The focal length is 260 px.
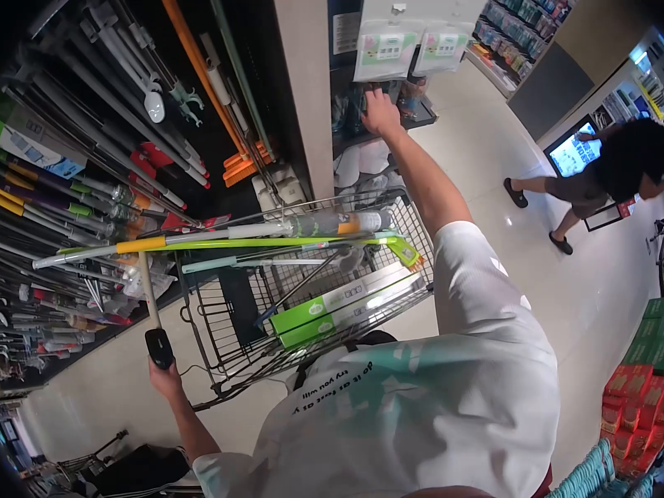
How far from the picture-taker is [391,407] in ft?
0.801

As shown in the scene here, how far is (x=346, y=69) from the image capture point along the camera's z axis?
0.480 metres

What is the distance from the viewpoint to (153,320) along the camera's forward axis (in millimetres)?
548

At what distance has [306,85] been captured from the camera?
41.6 centimetres

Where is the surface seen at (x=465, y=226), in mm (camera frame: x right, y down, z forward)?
(175, -32, 303)

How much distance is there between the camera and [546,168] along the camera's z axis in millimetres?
1647

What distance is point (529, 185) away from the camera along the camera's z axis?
143.7cm

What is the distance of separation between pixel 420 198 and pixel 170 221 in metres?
1.070

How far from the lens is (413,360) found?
0.948 feet

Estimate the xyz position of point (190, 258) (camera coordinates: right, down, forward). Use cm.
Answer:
(-42.1, 2.4, 67.5)

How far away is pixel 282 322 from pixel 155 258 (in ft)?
2.290

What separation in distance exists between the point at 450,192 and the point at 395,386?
0.285m

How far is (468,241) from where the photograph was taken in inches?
11.28

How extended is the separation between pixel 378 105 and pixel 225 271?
0.680m

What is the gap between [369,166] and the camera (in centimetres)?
98.2

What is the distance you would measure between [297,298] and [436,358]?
85.9 centimetres

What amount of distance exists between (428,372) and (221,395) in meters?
0.573

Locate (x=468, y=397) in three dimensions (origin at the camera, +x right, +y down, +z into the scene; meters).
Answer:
(0.127, 0.137, 0.183)
